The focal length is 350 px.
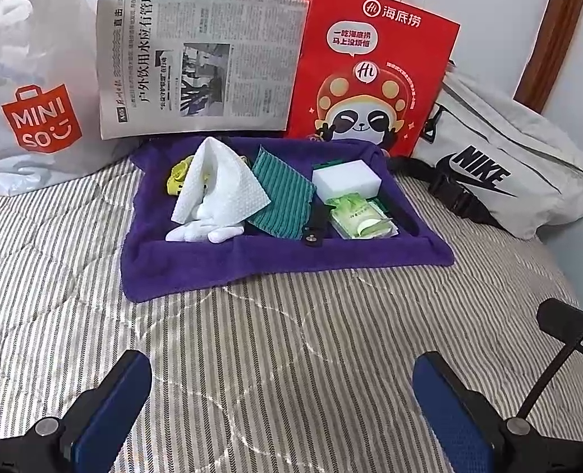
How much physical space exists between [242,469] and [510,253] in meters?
0.497

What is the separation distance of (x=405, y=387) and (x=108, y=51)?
0.501 meters

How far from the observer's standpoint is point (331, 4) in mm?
374

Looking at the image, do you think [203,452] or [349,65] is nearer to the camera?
[203,452]

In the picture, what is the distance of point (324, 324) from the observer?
327 mm

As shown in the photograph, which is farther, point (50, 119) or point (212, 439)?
point (50, 119)

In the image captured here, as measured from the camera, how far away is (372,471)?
0.746ft

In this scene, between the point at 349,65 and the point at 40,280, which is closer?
the point at 40,280

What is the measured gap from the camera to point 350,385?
283 millimetres

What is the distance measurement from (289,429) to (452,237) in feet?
1.186

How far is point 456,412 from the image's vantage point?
3.05 inches

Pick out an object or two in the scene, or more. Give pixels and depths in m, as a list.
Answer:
- red paper bag (372, 72): 0.452 m
- white Miniso bag (24, 83): 0.259 m
- green striped cloth (283, 195): 0.395 m
- white cloth (221, 190): 0.348 m
- newspaper (198, 61): 0.397 m
- white Nike pouch (507, 156): 0.467 m

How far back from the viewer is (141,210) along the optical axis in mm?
342

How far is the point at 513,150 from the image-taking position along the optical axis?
465mm

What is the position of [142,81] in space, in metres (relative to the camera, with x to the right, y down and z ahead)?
(-0.187, -0.202, 0.380)

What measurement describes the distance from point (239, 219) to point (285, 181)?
0.315 feet

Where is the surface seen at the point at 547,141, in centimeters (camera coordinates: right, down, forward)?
(42.0, -16.4, 43.6)

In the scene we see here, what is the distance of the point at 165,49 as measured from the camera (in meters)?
0.374
